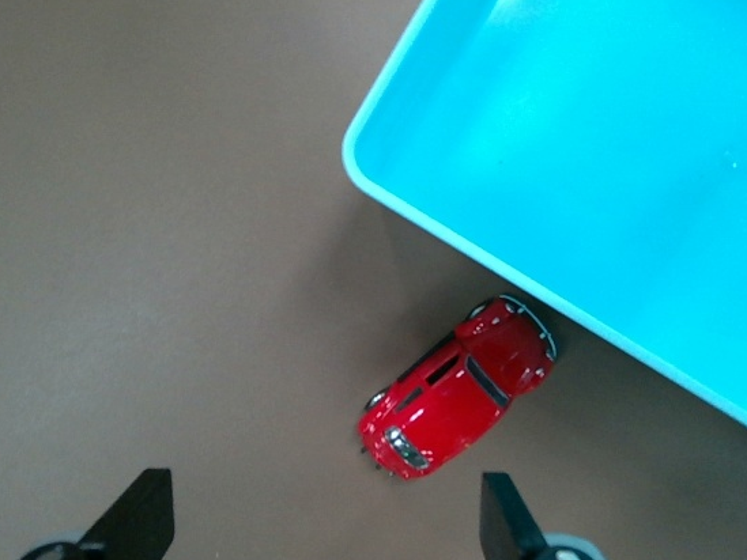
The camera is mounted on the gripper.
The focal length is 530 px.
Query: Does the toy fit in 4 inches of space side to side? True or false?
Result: True
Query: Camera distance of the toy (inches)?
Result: 9.8 inches
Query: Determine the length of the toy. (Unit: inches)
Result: 4.4 inches
